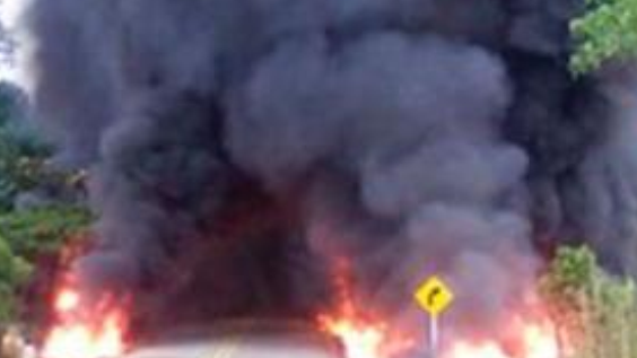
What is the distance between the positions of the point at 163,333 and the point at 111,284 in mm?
2487

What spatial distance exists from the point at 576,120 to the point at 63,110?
60.1ft

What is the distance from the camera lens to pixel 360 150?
178 feet

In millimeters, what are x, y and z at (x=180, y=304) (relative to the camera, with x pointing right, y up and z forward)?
(-4493, -4071, 60841)

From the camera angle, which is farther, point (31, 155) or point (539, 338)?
point (31, 155)

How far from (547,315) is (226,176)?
16.4m

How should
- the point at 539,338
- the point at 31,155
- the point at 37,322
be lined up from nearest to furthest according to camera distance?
1. the point at 539,338
2. the point at 37,322
3. the point at 31,155

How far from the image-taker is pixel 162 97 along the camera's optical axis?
56917 mm

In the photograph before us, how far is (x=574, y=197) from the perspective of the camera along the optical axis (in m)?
56.2

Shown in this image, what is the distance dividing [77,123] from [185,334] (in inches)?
424

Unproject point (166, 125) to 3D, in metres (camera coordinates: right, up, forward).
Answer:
(-4.56, 1.59, 56.24)

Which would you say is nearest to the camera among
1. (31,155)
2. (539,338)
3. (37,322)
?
(539,338)

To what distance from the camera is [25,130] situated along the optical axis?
7072cm

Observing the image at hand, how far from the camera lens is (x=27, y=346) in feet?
147

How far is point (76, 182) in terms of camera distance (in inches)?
2415

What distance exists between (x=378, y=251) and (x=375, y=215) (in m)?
1.04

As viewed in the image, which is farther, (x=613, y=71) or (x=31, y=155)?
(x=31, y=155)

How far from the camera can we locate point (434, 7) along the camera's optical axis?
55.0 m

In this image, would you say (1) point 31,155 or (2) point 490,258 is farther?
(1) point 31,155

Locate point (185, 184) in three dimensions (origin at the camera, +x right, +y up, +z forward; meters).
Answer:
(-4.03, -0.17, 56.85)

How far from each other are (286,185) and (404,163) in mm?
6190

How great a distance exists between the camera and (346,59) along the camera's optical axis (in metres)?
54.0

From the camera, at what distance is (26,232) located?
53.5 m
